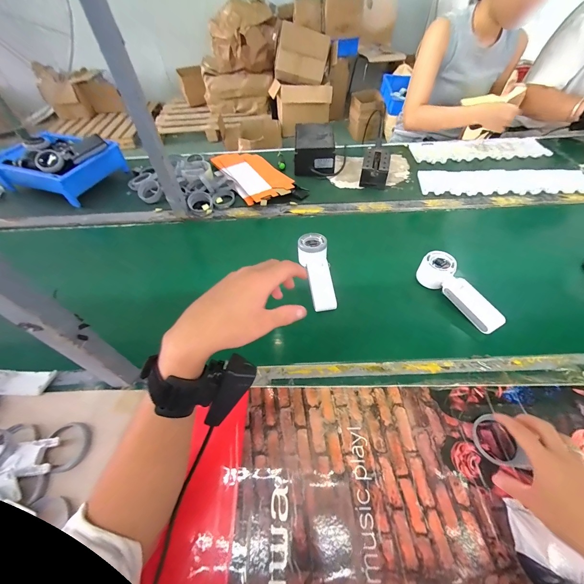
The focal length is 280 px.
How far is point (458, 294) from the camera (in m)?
0.472
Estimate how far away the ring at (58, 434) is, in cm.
36.8
